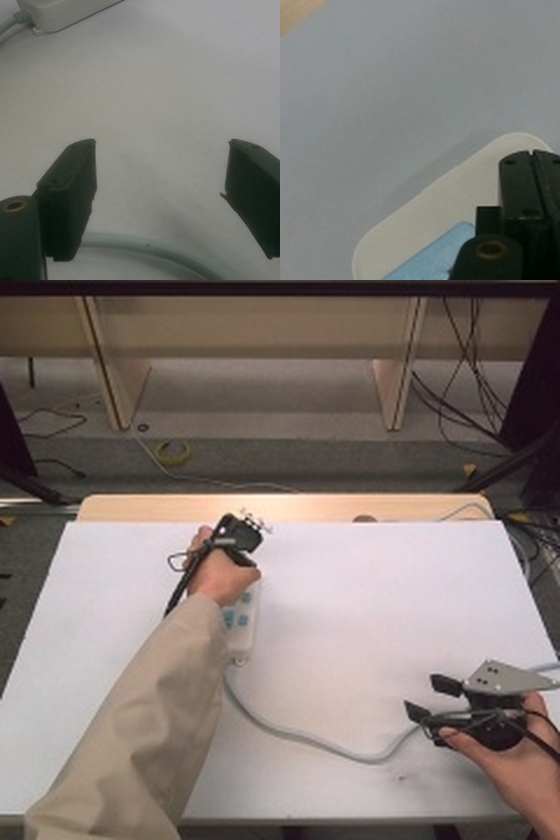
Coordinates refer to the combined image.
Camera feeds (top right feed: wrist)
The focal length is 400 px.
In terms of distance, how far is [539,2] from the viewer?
16.7 cm

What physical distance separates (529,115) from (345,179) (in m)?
0.079

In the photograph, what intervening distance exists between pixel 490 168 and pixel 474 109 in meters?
0.051

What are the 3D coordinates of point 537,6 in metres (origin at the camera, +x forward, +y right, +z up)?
(0.167, 0.050, 0.057)

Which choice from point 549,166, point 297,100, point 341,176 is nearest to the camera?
point 549,166

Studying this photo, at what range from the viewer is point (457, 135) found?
160 mm

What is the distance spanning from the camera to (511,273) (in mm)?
63

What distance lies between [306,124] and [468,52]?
0.253 feet

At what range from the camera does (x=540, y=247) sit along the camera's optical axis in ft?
0.250

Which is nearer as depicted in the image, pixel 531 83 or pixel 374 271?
pixel 374 271

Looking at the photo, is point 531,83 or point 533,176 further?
point 531,83

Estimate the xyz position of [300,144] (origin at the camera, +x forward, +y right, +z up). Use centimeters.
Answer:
(18.4, -4.9, -0.2)

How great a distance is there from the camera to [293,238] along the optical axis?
17.1cm

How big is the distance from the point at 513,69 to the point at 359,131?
2.72 inches

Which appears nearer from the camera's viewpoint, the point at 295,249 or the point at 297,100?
the point at 295,249

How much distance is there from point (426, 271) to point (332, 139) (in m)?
0.084

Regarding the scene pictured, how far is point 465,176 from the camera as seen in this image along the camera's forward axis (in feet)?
0.401

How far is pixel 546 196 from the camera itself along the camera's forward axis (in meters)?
0.084

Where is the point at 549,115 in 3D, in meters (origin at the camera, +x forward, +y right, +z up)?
(0.149, 0.050, 0.010)

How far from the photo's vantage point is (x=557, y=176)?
93 millimetres

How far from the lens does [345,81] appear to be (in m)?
0.188

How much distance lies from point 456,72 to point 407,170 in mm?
45

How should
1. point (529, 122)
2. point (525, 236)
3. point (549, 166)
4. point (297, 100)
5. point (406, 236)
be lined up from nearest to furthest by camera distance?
point (525, 236)
point (549, 166)
point (406, 236)
point (529, 122)
point (297, 100)
